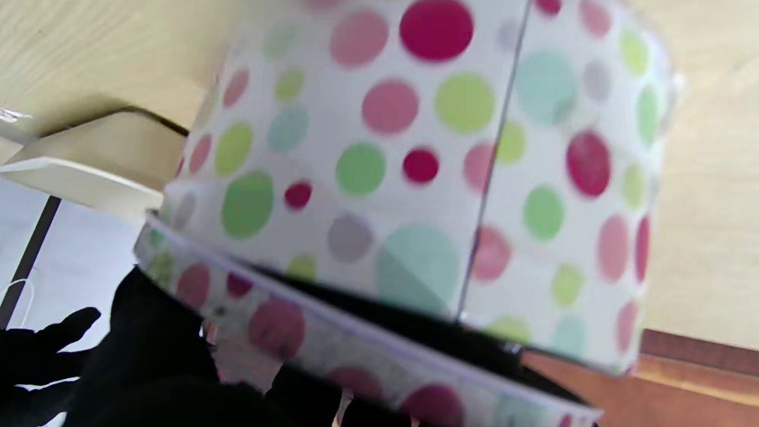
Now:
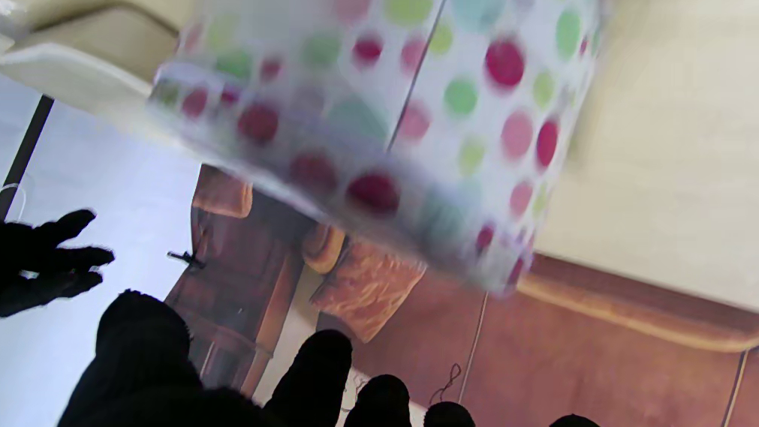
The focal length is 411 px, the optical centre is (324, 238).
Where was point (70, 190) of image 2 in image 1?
[77, 283]
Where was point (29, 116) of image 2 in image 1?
[38, 212]
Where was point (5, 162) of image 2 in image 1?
[13, 259]
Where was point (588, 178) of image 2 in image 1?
hidden
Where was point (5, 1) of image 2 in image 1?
[10, 112]
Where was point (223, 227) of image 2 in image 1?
hidden
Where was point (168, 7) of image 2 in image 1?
[175, 107]
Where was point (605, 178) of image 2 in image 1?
[664, 247]
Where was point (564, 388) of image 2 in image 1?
out of view
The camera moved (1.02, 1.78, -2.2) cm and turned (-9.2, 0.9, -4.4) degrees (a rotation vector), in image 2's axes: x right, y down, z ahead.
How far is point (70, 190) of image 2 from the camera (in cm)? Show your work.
Match in image 1: (77, 283)
Lens distortion: small
Corrected for the turn = (77, 283) rotated by (9.2, -0.9, 4.4) degrees = (68, 197)
Disparity in y = 197 − 190 = 7 px, too small to triangulate
Depth by eye ≈ 97.7 cm
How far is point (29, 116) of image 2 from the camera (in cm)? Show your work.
Match in image 1: (38, 212)
Lens distortion: small
Corrected for the turn = (38, 212) rotated by (9.2, -0.9, 4.4) degrees = (26, 121)
Disparity in y = 121 − 116 = 5 px, too small to triangulate
Depth by eye ≈ 90.6 cm
